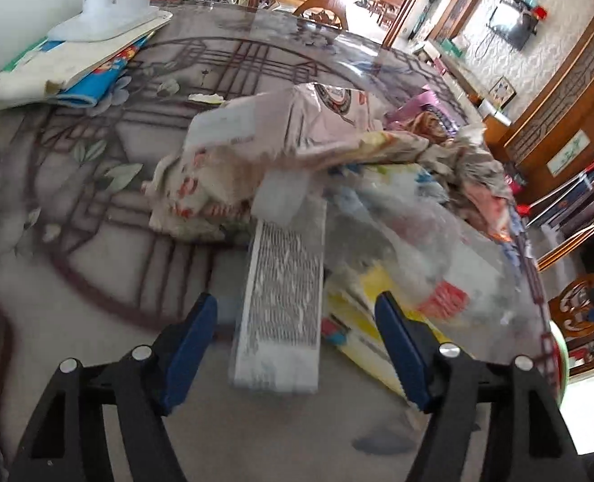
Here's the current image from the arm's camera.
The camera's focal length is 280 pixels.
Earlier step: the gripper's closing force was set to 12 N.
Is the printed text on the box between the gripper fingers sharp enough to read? No, the print is too blurry to read.
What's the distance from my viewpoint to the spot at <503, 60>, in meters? 1.869 m
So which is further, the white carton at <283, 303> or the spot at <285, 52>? the spot at <285, 52>
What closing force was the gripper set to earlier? 12 N
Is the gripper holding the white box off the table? No, it isn't.
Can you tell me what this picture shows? A two-fingered gripper reaches toward a white box with printed text on a patterned table, with crumpled wrappers and clear plastic packaging piled behind it.
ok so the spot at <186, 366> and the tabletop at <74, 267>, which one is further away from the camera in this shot the tabletop at <74, 267>
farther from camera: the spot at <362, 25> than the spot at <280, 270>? yes
